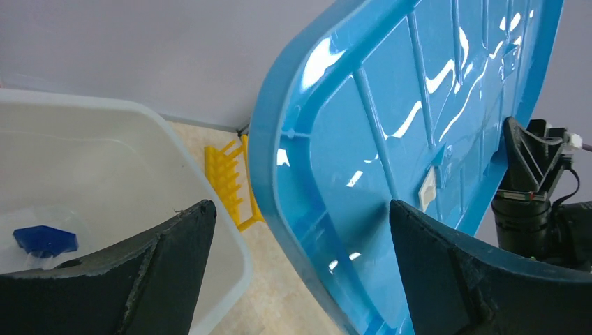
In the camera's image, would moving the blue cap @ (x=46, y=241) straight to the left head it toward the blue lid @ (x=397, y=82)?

no

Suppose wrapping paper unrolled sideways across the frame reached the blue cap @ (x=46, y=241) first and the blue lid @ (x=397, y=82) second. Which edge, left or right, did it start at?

left

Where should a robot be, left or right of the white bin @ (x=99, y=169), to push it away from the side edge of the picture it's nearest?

left

